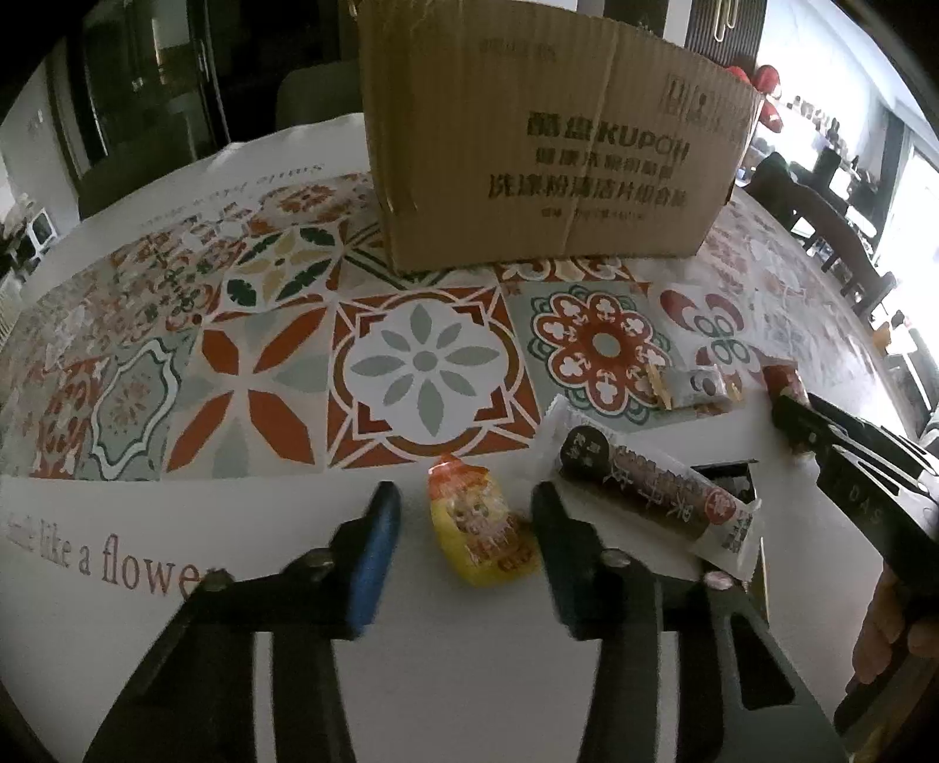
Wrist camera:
Input: How much is the width of the yellow snack pouch at x=487, y=542? Give it in inches.
Output: ~1.0 in
Input: What is the depth value of the yellow snack pouch at x=487, y=542? Give it in inches.
Output: ~4.2 in
